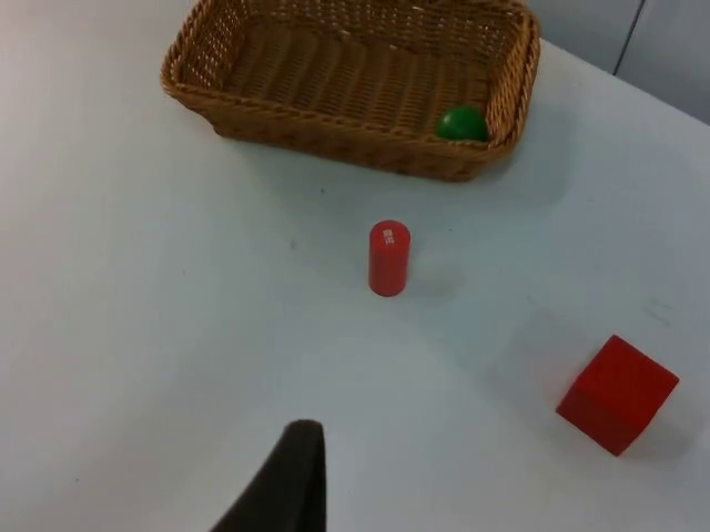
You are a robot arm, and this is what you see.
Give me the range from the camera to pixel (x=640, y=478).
446 mm

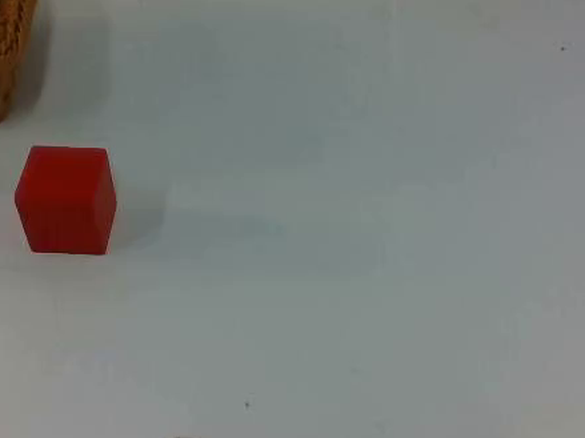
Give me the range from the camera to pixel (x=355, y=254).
518 mm

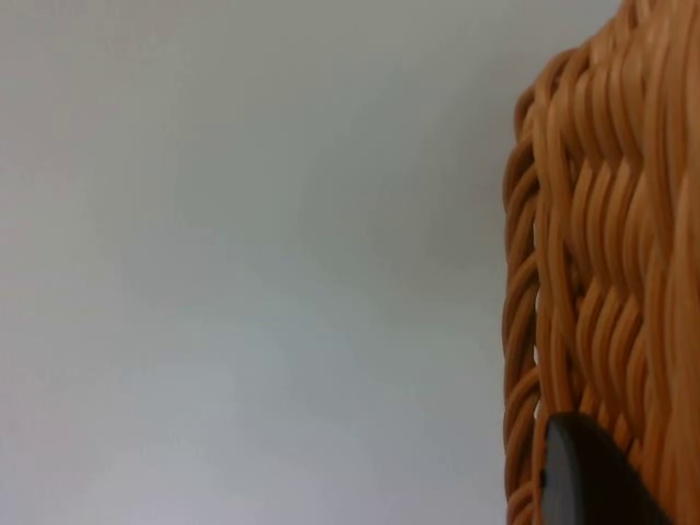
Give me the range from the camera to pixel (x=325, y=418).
307 mm

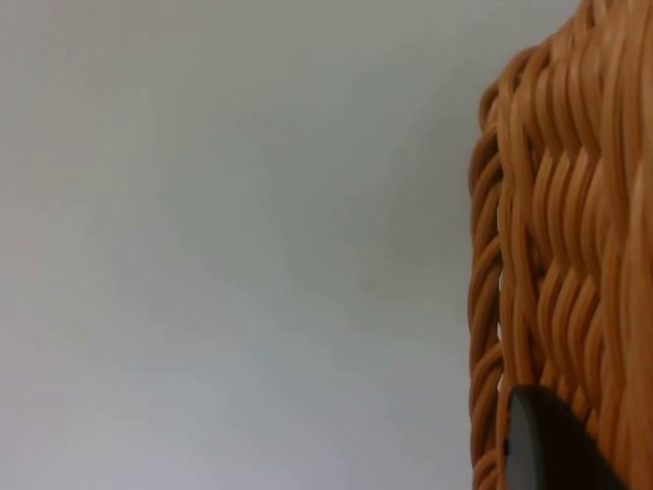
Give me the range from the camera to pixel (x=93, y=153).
269 mm

